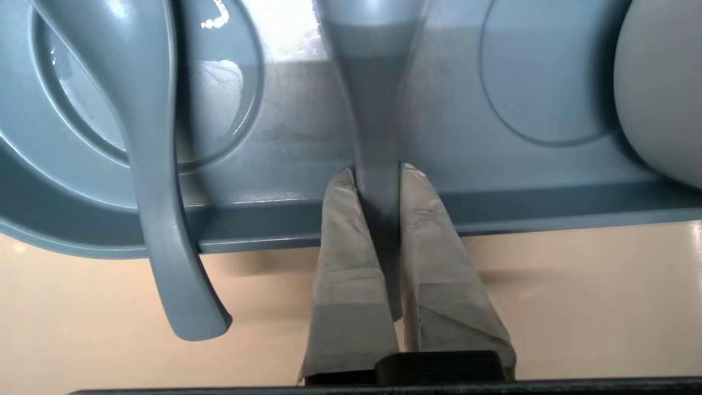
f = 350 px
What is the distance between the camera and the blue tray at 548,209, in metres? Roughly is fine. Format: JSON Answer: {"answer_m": 0.14}
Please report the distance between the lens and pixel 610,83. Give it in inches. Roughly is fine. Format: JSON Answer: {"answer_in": 5}
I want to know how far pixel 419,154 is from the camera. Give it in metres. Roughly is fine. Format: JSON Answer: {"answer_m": 0.15}
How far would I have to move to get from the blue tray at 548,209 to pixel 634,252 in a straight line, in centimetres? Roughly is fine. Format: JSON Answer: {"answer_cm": 10}
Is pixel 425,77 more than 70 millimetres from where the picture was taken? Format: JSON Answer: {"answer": true}
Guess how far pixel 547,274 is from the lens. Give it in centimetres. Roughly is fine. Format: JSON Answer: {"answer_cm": 20}
